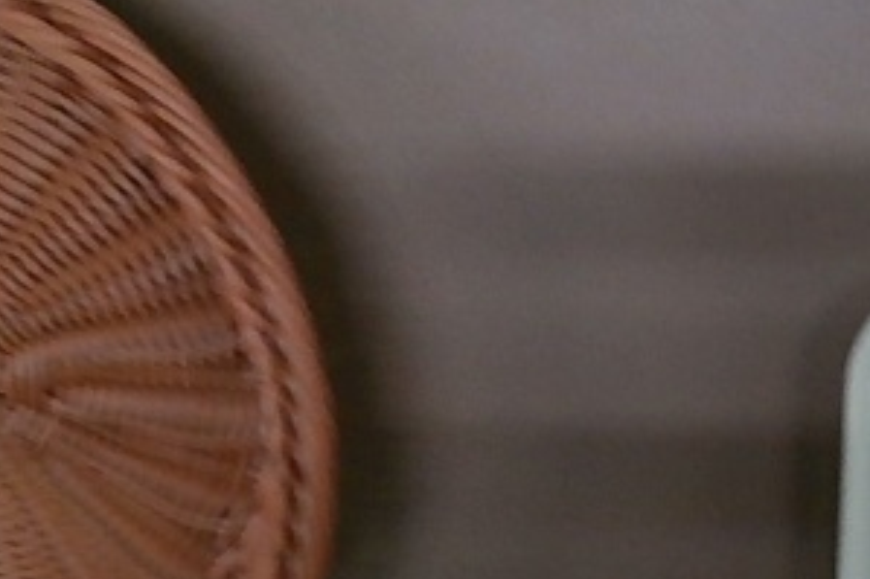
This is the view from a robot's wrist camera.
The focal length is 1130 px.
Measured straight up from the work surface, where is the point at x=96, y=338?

1.5 centimeters

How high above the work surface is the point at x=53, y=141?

1.6 centimeters

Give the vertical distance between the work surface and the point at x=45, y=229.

1.5 centimeters

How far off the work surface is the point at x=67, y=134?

1.6 centimeters

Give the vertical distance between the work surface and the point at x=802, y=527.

0.0 centimeters

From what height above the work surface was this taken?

32.8 centimeters

